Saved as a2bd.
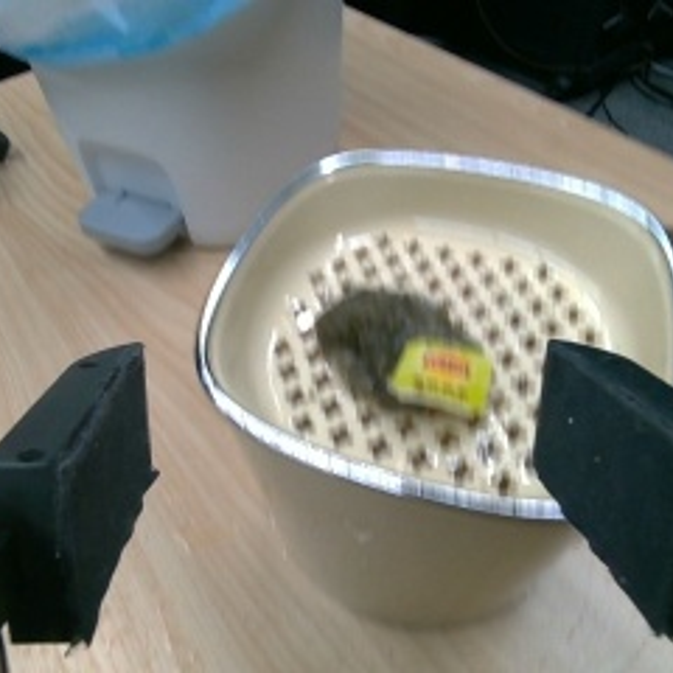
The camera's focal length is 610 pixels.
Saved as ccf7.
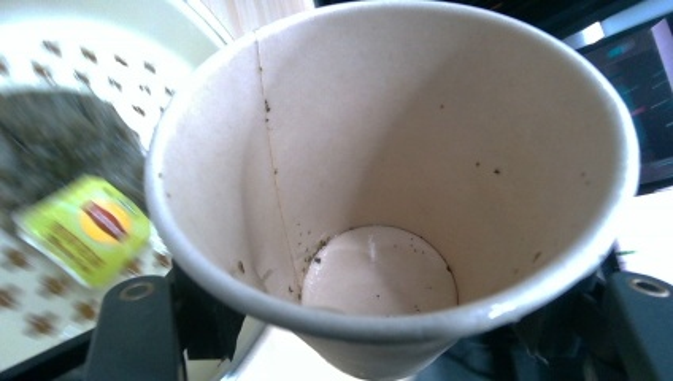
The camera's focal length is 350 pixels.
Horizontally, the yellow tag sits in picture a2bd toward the right.
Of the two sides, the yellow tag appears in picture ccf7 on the left.
